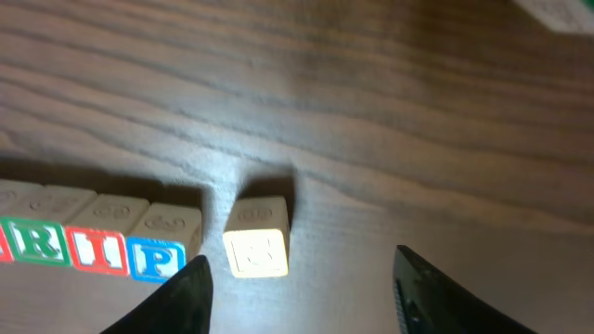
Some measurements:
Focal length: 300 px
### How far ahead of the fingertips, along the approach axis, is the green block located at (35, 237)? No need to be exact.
5cm

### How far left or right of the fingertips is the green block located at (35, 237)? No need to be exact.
left 13cm

